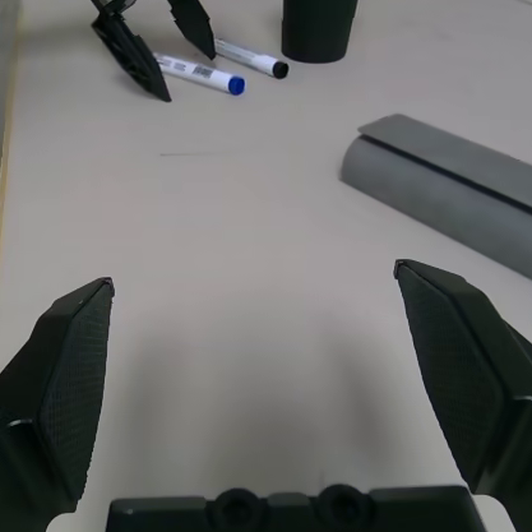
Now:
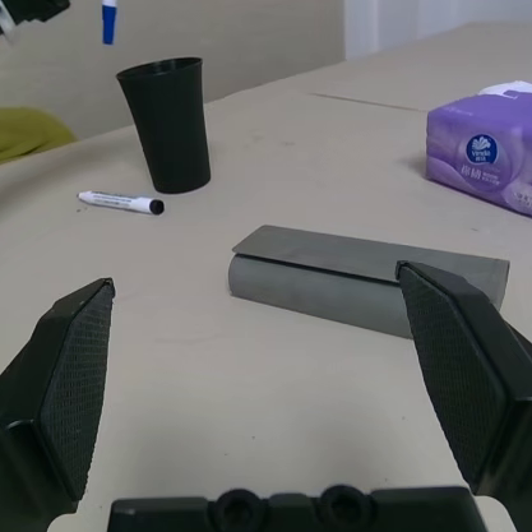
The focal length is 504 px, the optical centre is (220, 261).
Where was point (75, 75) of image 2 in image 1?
out of view
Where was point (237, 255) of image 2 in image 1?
[362, 137]
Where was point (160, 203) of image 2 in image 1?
[284, 67]
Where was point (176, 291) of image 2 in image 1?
[282, 160]
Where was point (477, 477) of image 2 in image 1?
on the gripper
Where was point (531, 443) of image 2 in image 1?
on the gripper
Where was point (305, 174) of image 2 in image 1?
[455, 75]
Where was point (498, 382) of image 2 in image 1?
on the gripper
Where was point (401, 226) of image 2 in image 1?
out of view
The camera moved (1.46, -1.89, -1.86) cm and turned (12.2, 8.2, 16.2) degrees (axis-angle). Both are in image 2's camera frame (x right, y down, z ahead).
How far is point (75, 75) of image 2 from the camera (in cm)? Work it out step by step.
Match in image 1: out of view, so can't triangulate
Estimated depth ≈ 116.0 cm
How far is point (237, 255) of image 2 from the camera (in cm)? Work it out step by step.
Match in image 1: (362, 137)
Lens distortion: small
Corrected for the turn = (362, 137) rotated by (-12.2, -8.2, -16.2) degrees = (261, 225)
Shift in y = 225 - 255 = -30 px
Pixels from centre = 225 - 261 = -36 px
Depth = (focal length * move down - pixels from centre * move ahead) / shift = (504 * (-1.89) - (-36) * (-1.86)) / (-30) = (-952.56 - 66.96) / (-30) = -1019.52 / (-30) = 34.0 cm
